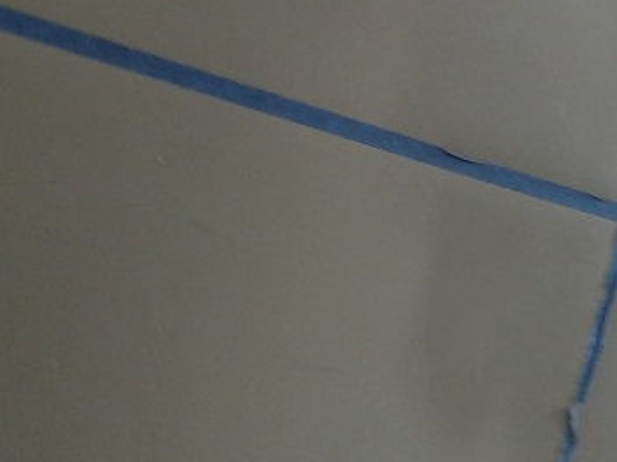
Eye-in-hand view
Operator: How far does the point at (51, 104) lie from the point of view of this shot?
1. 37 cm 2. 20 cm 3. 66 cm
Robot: 1
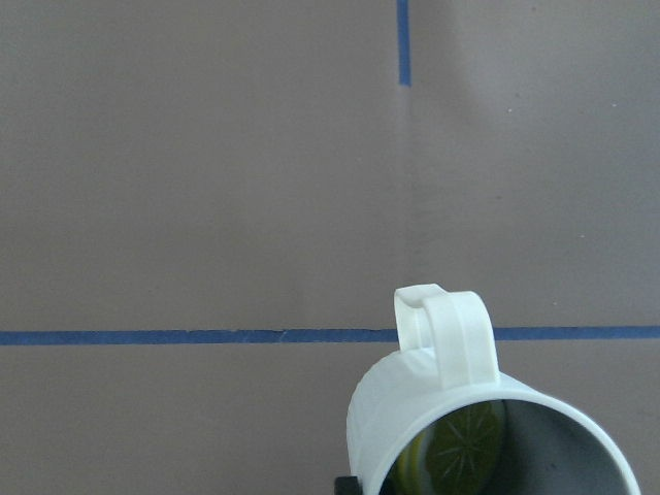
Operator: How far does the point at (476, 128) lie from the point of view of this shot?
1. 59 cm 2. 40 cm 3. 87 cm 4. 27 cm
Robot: 2
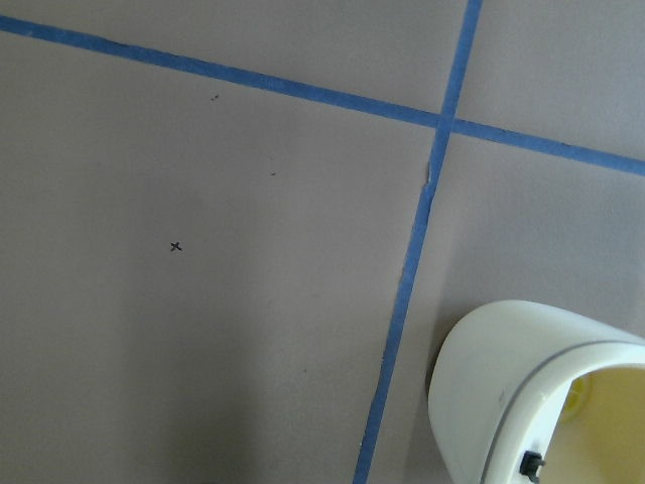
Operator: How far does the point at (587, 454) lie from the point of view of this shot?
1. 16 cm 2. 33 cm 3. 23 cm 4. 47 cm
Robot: 2
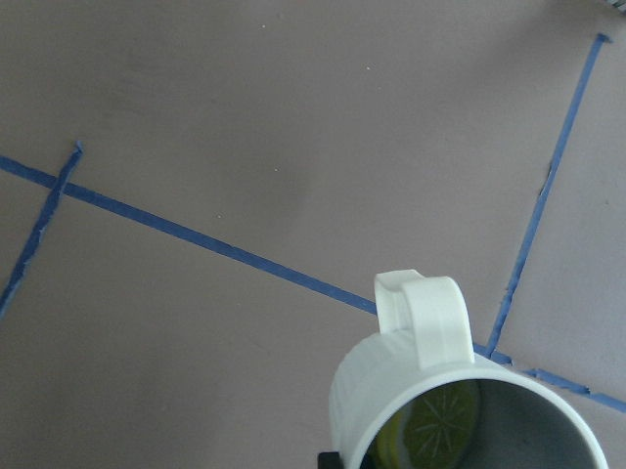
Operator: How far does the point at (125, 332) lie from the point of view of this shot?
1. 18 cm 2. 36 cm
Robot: 2
